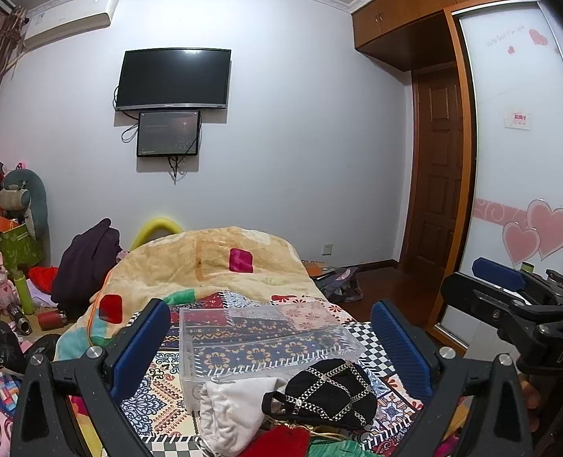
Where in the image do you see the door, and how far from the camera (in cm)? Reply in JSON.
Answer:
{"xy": [436, 166], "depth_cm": 177.4}

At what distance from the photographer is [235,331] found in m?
0.408

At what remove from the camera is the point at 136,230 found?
4.593 feet

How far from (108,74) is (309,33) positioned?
1530mm

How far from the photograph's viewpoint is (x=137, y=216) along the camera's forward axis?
1383 millimetres

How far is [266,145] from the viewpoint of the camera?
158.9 centimetres

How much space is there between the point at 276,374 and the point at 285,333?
19.2cm

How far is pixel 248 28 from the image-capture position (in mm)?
1305

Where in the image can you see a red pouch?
(276,450)

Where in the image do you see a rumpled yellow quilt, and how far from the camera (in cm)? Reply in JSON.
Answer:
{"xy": [211, 265], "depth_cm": 76.5}

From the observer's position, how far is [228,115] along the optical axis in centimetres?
144.4

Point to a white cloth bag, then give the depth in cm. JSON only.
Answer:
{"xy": [233, 416], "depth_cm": 19.0}

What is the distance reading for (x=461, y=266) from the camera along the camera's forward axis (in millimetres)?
1082

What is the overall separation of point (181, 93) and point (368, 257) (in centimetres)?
205.6

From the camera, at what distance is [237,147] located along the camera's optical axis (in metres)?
1.524

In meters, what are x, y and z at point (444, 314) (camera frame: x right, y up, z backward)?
(0.994, -0.510, -1.156)

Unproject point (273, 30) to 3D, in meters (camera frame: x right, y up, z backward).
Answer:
(-0.038, 1.495, -1.369)

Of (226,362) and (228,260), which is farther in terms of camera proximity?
(228,260)

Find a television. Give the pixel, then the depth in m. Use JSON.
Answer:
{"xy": [173, 78], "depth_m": 1.175}

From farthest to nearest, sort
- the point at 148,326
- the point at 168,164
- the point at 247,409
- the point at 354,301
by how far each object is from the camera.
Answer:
the point at 354,301 > the point at 168,164 > the point at 247,409 > the point at 148,326

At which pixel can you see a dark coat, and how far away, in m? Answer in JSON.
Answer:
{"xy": [86, 261], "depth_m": 0.636}

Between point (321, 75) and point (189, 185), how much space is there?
1.284m

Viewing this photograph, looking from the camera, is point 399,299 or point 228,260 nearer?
point 228,260
